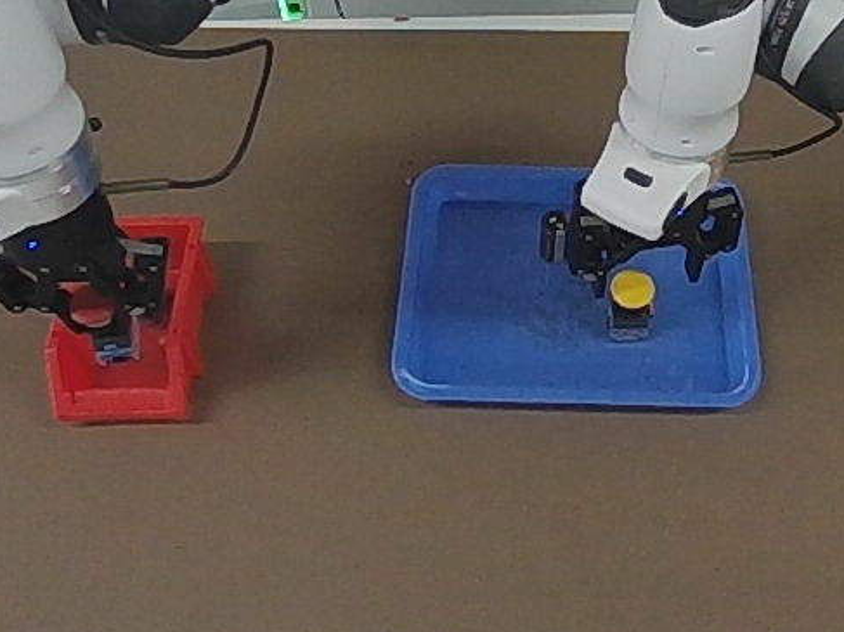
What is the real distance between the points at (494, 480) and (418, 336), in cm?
15.3
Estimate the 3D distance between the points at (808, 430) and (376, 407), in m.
0.390
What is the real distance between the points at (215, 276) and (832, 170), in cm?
64.2
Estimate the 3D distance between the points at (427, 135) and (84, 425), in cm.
44.4
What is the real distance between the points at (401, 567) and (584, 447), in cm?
18.8
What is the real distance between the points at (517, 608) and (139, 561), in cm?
31.4
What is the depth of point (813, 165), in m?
1.136
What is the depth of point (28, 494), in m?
0.908
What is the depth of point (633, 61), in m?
0.721
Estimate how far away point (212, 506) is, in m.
0.903
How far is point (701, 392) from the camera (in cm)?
96.3
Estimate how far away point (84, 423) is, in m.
0.937
